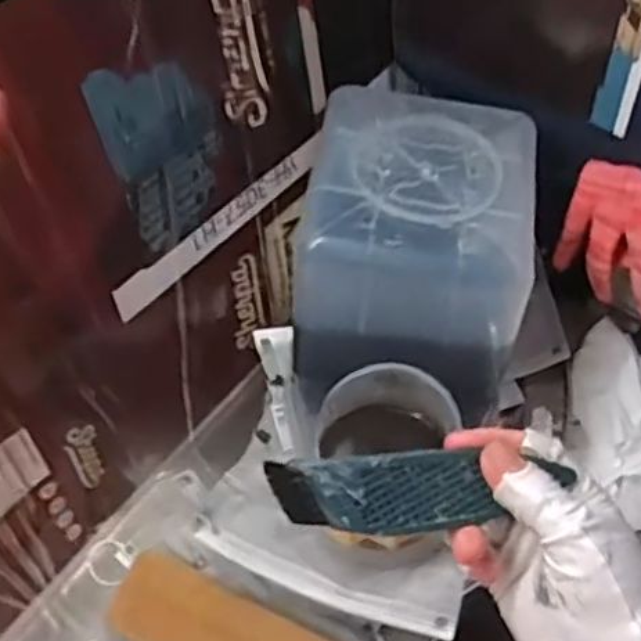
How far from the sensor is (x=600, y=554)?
0.316 metres

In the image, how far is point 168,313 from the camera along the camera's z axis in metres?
0.532

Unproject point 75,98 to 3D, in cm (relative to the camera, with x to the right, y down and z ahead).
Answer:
(-11.4, -10.1, 43.1)

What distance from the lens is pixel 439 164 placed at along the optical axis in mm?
489

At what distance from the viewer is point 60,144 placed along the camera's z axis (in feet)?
1.422

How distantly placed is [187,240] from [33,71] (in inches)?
5.33

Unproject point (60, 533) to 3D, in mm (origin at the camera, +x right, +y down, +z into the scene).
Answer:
(-162, 138, 528)

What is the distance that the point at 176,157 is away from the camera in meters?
0.488

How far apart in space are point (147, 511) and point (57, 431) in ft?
0.347

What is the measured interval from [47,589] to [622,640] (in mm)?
374

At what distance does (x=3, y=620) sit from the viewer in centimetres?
50.5

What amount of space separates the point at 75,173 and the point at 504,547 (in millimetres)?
281

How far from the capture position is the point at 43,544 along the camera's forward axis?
0.518 m

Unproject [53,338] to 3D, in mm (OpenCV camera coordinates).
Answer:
(-141, 14, 465)

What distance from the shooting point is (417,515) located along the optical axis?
34.3 cm

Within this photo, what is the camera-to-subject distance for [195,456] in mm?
626

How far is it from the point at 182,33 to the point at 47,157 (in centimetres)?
9.8
